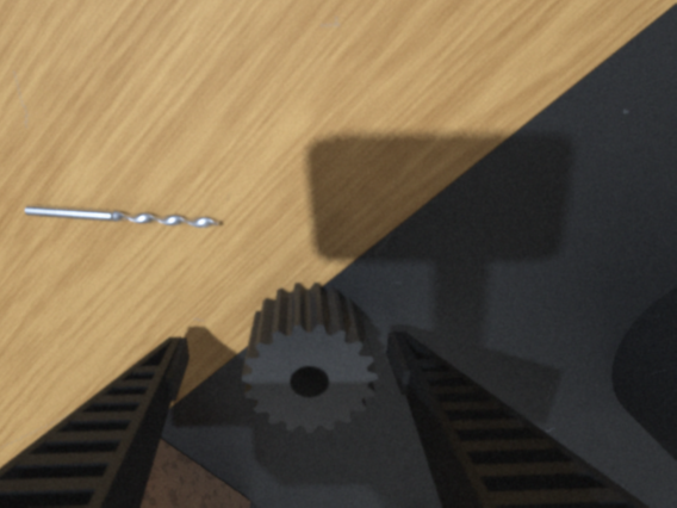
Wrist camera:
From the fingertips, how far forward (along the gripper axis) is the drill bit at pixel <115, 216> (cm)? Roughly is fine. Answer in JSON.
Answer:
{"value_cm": 1}
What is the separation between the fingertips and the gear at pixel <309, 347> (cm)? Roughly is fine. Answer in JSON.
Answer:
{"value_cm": 2}
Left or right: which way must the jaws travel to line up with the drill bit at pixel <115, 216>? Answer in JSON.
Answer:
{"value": "left"}
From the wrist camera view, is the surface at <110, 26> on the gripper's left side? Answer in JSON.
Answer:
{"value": true}
